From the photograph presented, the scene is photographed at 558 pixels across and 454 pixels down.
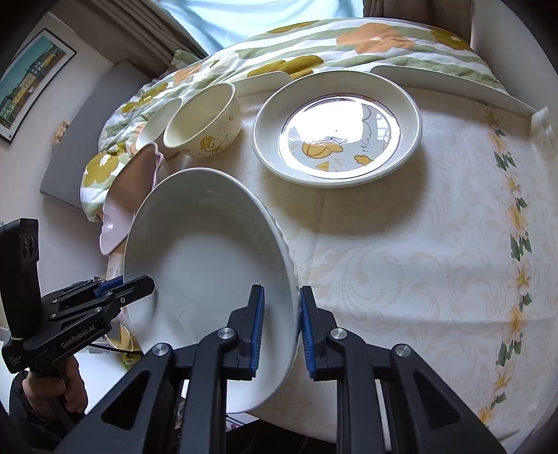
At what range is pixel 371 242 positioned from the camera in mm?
171

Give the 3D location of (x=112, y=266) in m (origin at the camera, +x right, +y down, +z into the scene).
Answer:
(-0.300, 0.052, 0.301)

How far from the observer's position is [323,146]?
212 mm

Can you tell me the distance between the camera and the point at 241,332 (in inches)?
3.02

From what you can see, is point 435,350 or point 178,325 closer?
point 435,350

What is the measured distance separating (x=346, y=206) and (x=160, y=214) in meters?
0.164

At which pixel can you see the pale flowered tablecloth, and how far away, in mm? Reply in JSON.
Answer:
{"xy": [419, 262], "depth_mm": 150}

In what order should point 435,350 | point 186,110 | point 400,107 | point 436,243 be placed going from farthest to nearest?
point 186,110 → point 400,107 → point 436,243 → point 435,350

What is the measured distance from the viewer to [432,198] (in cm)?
15.7

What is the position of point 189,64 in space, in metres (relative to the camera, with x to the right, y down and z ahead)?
(-0.636, -1.235, 1.056)

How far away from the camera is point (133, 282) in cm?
15.0

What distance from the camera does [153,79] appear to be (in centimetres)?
110.8

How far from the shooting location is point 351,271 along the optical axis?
6.73 inches

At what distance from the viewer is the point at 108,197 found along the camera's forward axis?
0.275m

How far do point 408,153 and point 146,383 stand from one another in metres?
0.219

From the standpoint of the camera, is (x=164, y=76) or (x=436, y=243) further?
(x=164, y=76)

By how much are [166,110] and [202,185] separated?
0.311 m

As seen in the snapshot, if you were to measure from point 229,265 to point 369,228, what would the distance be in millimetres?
120
